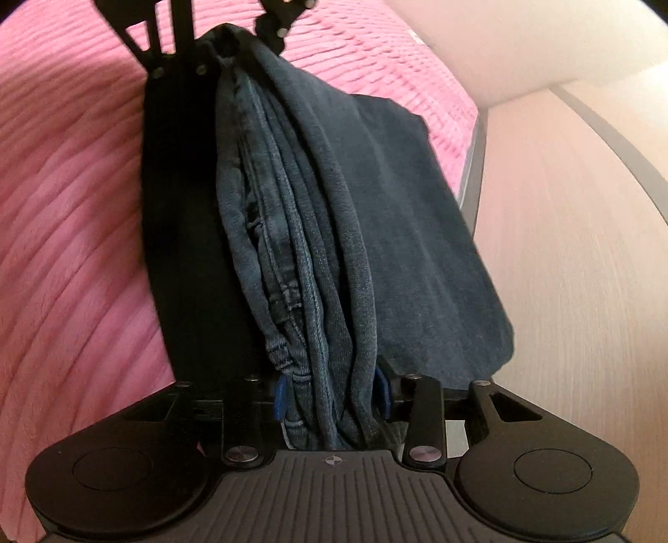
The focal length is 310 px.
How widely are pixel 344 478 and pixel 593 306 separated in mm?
357

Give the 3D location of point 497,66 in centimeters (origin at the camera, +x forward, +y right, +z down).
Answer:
(79.3, 60.4, -80.0)

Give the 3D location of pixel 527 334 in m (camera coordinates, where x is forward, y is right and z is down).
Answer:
(0.303, 0.225, 0.054)

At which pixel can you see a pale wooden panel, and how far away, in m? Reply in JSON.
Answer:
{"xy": [564, 251], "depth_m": 0.341}

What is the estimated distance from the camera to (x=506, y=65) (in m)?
0.77

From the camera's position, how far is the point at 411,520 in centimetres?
4.0

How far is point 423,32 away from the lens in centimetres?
82.2

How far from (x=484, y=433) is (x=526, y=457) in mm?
15

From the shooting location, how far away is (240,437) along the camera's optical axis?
0.207ft

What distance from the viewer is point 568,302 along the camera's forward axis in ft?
0.94

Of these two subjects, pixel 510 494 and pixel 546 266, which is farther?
pixel 546 266

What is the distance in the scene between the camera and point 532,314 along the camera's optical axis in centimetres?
31.5

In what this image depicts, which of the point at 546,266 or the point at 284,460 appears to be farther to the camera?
the point at 546,266

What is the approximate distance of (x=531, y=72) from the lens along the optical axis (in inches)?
28.95

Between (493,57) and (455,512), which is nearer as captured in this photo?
(455,512)

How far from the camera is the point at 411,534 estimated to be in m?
0.04

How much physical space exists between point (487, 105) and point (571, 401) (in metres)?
1.15

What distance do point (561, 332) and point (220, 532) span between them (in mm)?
357
